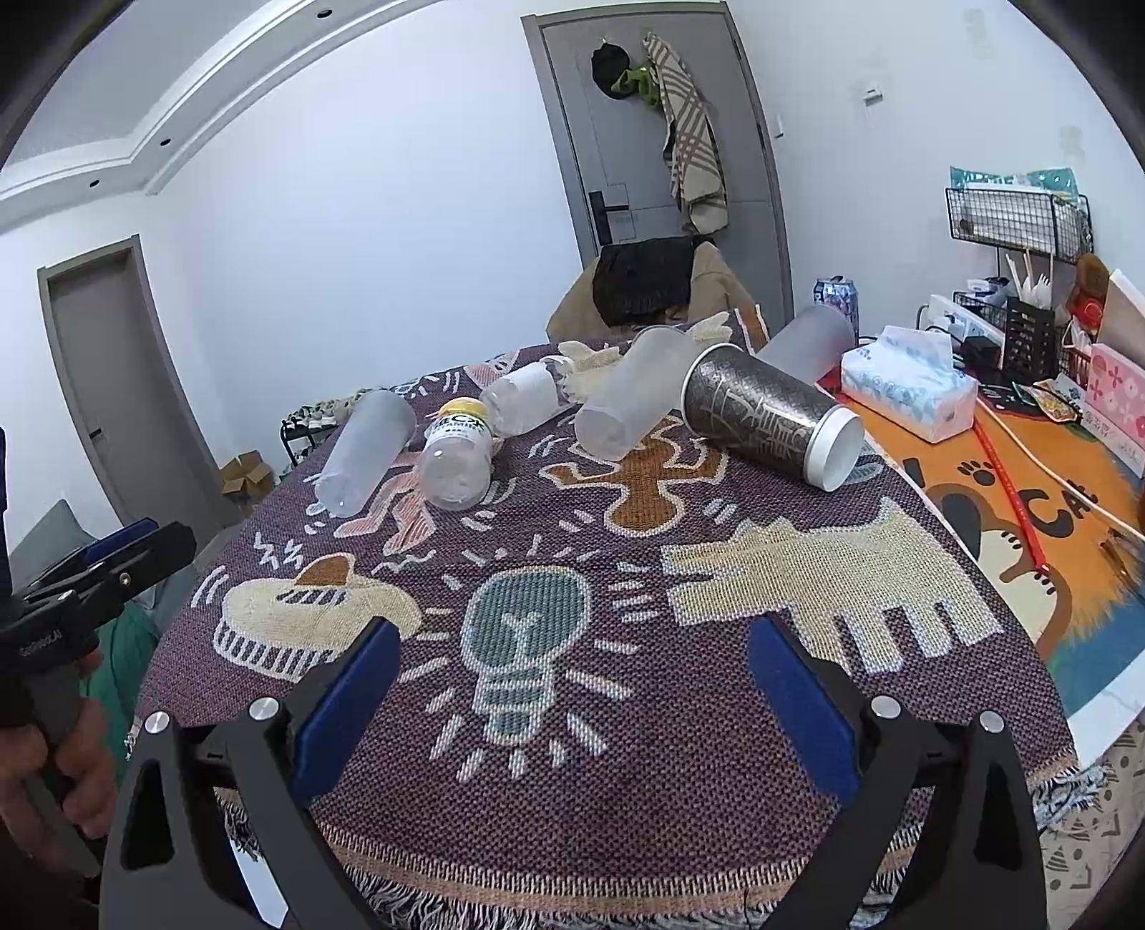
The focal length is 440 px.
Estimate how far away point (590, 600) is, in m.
0.260
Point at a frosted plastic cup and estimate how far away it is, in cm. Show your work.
Position in the image: (626, 408)
Edges: (612, 373), (665, 415)
Size in pixels = sqrt((665 - 612)**2 + (415 - 373)**2) = 68 px
True size ~ 6.4 cm
Distance from the camera = focal length * true size / size in pixels = 440 * 6.4 / 68 = 41.4 cm
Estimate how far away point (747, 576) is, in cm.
24.4
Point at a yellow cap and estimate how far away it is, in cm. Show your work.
Position in the image: (463, 405)
Edges: (442, 406), (489, 412)
Size in pixels = sqrt((489 - 442)**2 + (412 - 406)**2) = 47 px
True size ~ 4.8 cm
Distance from the camera = focal length * true size / size in pixels = 440 * 4.8 / 47 = 44.9 cm
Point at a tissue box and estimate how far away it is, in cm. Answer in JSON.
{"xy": [904, 375], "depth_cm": 32.8}
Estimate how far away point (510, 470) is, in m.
0.426
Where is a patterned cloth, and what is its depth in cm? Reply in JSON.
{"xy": [574, 747], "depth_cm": 18.0}
